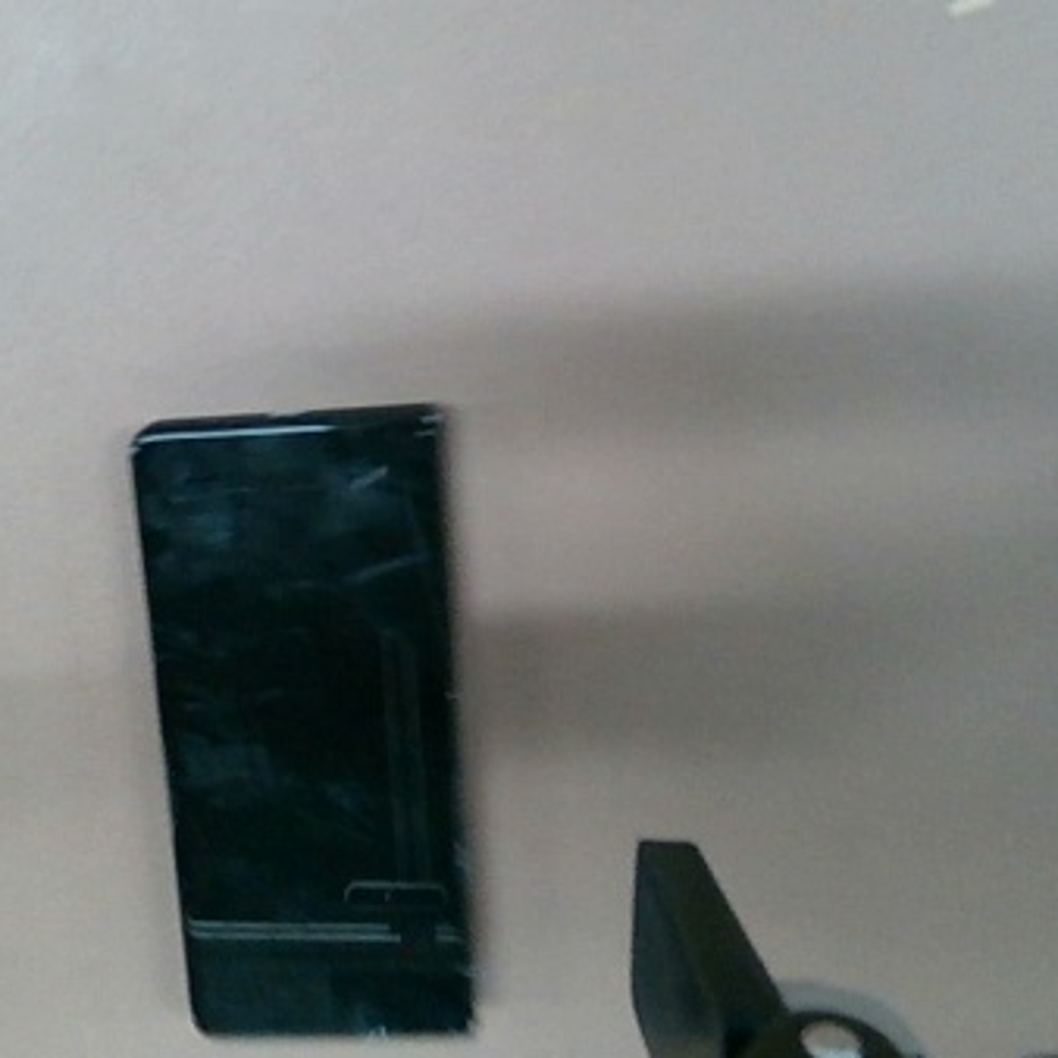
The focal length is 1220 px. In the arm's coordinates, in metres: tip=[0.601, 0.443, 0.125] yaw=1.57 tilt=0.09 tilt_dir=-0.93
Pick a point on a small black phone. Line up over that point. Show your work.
Small black phone: pixel (289, 527)
Where the gripper would land: (354, 605)
Gap right in the image ≈ -0.015 m
Gap up in the image ≈ 0.018 m
Image right, in the arm's axes = (cos(yaw), sin(yaw)) = (cos(1.57), sin(1.57)) = (0.001, 1.000)
Image up, in the arm's axes = (-sin(yaw), cos(yaw)) = (-1.000, 0.001)
Move = gap right × image right + gap up × image up = -0.015 × (0.001, 1.000) + 0.018 × (-1.000, 0.001) = (-0.018, -0.015) m
New position = tip + move = (0.601, 0.443) + (-0.018, -0.015) = (0.583, 0.428) m
Distance to move = √((-0.018)² + (-0.015)²) = 0.023 m
Lined up before the move (within 0.02 m)? 0.023 ≥ 0.02, so no
